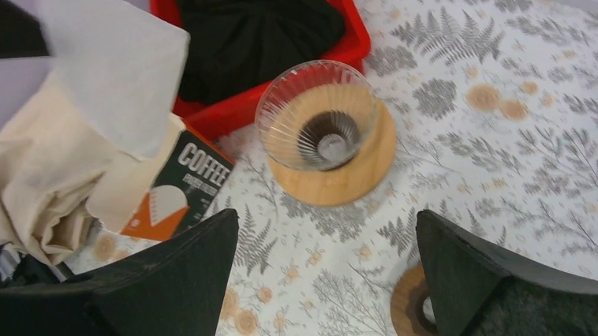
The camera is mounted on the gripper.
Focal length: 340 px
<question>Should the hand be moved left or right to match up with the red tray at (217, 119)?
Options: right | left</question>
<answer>left</answer>
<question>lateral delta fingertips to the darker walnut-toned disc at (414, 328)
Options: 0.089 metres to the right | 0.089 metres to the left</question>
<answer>0.089 metres to the right</answer>
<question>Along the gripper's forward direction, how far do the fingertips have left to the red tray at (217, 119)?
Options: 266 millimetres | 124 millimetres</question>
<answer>266 millimetres</answer>
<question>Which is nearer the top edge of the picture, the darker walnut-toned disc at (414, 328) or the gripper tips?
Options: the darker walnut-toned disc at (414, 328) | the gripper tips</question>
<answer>the gripper tips</answer>
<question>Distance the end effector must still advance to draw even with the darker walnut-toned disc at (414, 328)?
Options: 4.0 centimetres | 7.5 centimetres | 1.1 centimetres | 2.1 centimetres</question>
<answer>2.1 centimetres</answer>
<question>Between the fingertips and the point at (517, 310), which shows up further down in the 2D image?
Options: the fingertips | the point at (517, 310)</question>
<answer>the point at (517, 310)</answer>
